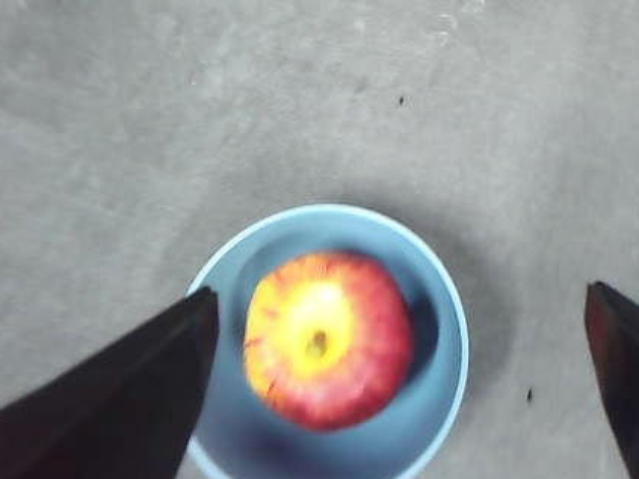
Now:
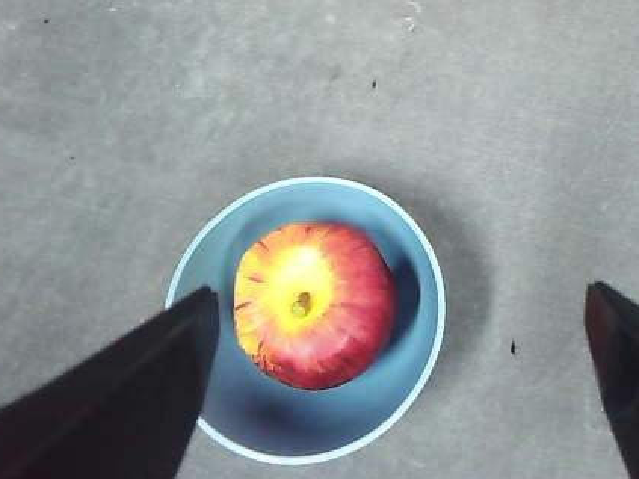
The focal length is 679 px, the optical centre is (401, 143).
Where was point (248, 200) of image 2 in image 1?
[266, 225]
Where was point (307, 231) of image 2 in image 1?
[327, 267]
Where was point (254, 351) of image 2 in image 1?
[264, 391]
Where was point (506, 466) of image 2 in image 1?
out of view
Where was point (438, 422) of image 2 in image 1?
[447, 469]
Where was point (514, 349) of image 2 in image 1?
[530, 397]
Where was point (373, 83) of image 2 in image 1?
[400, 100]
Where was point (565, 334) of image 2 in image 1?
[584, 387]
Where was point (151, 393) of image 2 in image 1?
on the gripper
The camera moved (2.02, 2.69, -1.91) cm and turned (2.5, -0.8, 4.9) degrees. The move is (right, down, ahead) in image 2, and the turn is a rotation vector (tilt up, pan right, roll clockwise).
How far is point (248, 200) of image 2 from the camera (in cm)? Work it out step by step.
In image 1: (266, 225)
Lens distortion: small
Corrected for the turn = (266, 225) rotated by (-2.5, 0.8, -4.9) degrees = (284, 266)
Shift in y = 266 - 200 = 66 px
Pixels from centre = 266 - 143 = 123 px
Depth = (focal length * move down - pixels from centre * move ahead) / shift = (679 * 2.69 - 123 * (-1.91)) / 66 = (1826.51 - (-234.93)) / 66 = 2061.44 / 66 = 31.2 cm
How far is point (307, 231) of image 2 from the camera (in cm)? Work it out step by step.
In image 1: (327, 267)
Lens distortion: small
Corrected for the turn = (327, 267) rotated by (-2.5, 0.8, -4.9) degrees = (348, 303)
Shift in y = 303 - 231 = 72 px
Pixels from centre = 303 - 143 = 160 px
Depth = (focal length * move down - pixels from centre * move ahead) / shift = (679 * 2.69 - 160 * (-1.91)) / 72 = (1826.51 - (-305.6)) / 72 = 2132.11 / 72 = 29.6 cm
